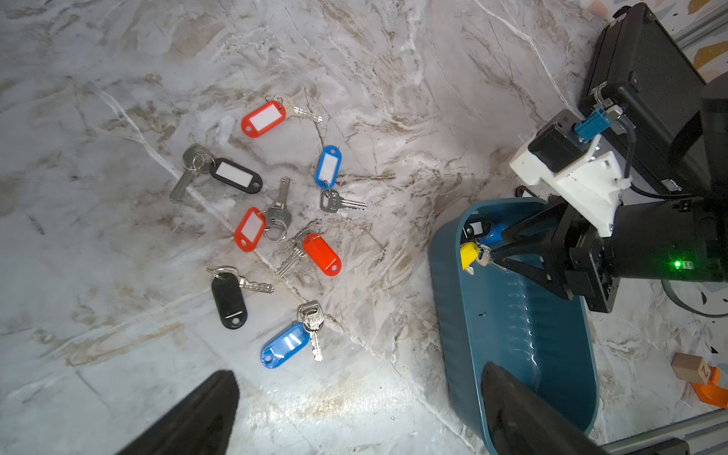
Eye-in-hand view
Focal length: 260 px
Input: When a scanner sweeps this picture from top to bottom, does it reach the black-tagged key seen at (x=226, y=285) later than the silver key seen at (x=276, y=214)?
Output: Yes
Input: Which direction, right or left, do you sweep the black-tagged key seen at (x=226, y=285) to get it farther from the gripper, as the camera sees it?
Output: Left
Input: Relative to the black-tagged key seen at (x=226, y=285), which way, left or right in the camera view, is the gripper's sideways misalignment?
Output: Right
Input: Cutting away the image from the top down, is the silver key seen at (x=276, y=214) gone before the black-tagged key seen at (x=226, y=285)?
Output: Yes
